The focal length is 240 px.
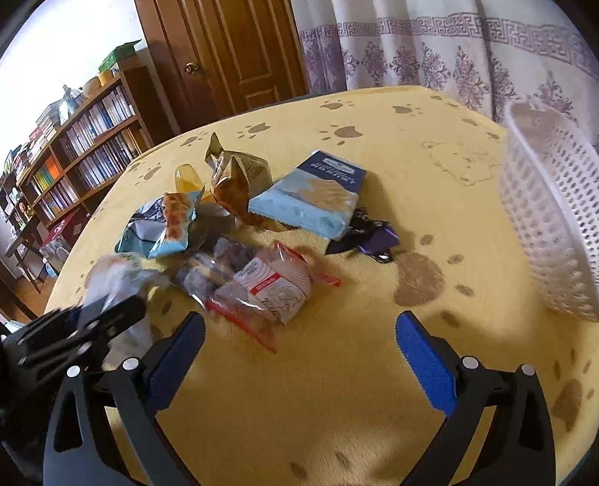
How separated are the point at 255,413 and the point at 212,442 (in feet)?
0.117

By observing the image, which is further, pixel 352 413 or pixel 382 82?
pixel 382 82

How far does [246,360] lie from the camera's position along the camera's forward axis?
0.130 m

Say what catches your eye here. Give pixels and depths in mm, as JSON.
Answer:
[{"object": "dark purple wrapper", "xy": [370, 238], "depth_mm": 155}, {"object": "pale packet", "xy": [120, 276], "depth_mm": 141}]

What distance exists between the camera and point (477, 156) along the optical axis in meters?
0.220

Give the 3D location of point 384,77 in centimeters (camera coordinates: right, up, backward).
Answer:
(28.4, 55.9, -61.3)

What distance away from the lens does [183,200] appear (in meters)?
0.197

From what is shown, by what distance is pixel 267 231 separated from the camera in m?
0.200

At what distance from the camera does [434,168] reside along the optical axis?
21.6cm

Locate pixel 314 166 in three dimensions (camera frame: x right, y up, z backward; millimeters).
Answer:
(13, 63, -186)

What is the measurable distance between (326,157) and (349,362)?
0.175m

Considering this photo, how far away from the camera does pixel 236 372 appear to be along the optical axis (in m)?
0.126

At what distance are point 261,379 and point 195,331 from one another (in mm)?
52

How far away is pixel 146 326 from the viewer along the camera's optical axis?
14.2cm

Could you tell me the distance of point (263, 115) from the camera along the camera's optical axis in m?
0.430

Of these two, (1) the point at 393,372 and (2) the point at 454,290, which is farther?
(2) the point at 454,290

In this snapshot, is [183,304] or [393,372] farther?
[183,304]

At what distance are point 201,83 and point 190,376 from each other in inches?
53.73
